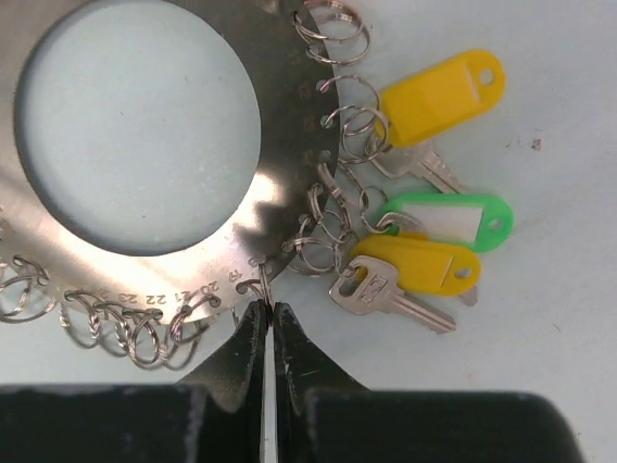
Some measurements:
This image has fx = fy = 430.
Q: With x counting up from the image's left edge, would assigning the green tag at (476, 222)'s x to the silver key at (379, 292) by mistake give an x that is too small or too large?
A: too large
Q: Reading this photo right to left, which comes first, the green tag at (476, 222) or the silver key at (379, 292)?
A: the green tag
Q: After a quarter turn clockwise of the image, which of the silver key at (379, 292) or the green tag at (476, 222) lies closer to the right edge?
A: the green tag
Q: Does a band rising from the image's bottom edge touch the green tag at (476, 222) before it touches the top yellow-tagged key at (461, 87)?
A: yes
